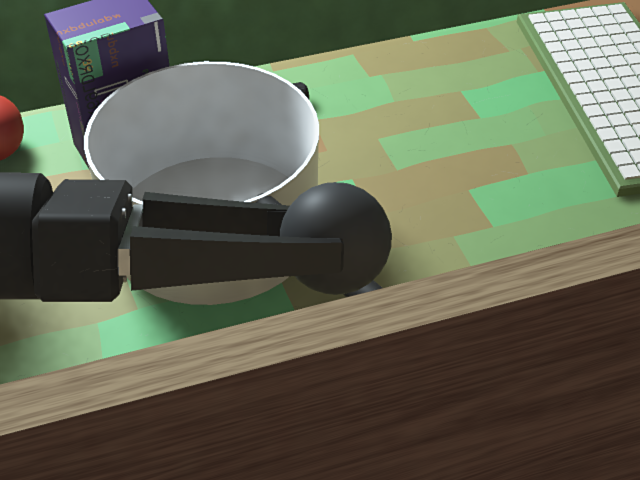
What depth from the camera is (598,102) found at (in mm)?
1077

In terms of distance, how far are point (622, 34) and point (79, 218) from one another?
2.783 feet

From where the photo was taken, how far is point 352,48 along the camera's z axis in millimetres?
1173

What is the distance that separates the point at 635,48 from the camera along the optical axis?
1.15 m

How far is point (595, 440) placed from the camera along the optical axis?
0.45 meters

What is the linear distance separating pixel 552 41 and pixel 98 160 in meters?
0.53

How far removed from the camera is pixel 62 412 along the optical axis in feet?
1.08

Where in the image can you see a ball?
(347, 223)

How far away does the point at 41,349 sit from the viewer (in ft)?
2.86

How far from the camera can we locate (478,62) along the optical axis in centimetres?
115.3

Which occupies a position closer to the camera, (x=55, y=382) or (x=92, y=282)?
(x=55, y=382)

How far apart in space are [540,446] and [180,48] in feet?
3.78

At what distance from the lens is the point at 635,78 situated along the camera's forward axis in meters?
1.10

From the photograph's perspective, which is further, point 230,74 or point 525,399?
point 230,74

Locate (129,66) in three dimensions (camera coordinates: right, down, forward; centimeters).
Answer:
(-17.4, -15.9, 95.5)

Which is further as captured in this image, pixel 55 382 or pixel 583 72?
pixel 583 72

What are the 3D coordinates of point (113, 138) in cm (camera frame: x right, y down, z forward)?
(-18.8, -9.2, 94.9)

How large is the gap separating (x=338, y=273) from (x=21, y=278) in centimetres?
15.0
